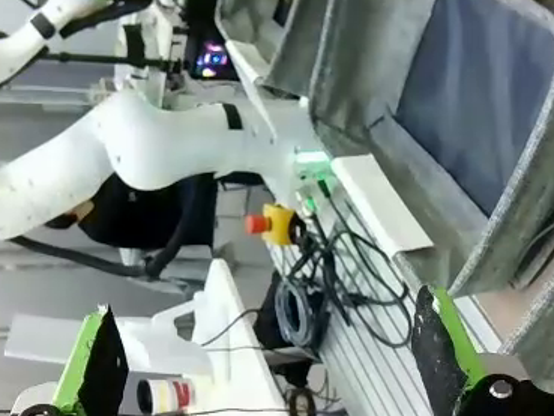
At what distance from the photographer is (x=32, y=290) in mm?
3210

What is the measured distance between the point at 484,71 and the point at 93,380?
431 millimetres

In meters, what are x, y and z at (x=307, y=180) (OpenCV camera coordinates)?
(0.051, -0.046, 0.931)

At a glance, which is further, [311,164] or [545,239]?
[311,164]

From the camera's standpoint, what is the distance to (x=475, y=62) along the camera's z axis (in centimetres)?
45.8

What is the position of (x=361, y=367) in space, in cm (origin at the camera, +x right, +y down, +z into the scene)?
(14.3, 26.9, 89.5)

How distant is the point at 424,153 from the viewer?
20.59 inches

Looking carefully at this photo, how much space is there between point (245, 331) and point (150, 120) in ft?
1.541

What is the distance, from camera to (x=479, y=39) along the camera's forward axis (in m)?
0.451

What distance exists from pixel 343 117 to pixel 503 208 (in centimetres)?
27.9

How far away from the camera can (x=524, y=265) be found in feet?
1.298

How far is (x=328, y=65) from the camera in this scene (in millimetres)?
542

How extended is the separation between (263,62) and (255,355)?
584 millimetres

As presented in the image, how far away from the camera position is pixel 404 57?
542mm

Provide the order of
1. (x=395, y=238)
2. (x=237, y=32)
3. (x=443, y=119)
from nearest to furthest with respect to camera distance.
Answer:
(x=395, y=238) < (x=443, y=119) < (x=237, y=32)

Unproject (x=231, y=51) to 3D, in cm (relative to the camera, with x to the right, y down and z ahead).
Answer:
(-5.9, -20.7, 70.8)

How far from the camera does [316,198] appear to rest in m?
0.941

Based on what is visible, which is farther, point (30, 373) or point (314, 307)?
point (30, 373)

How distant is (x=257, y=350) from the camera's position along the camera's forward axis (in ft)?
3.392

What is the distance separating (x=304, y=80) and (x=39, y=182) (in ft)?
1.467

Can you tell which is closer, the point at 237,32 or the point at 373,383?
the point at 237,32

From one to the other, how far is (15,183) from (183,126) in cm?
27.8

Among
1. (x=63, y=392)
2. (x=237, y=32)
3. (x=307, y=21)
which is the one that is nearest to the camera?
(x=63, y=392)
